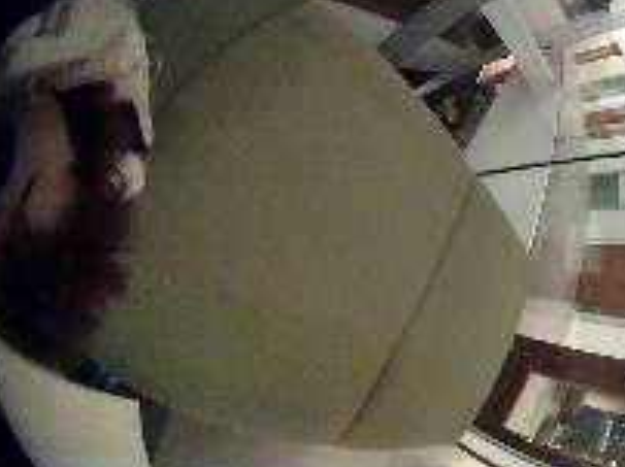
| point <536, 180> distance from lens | 1.709 m |
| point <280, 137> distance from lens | 0.346 m |
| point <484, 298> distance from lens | 0.514 m |
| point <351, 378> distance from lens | 0.387 m |
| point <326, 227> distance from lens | 0.371 m |
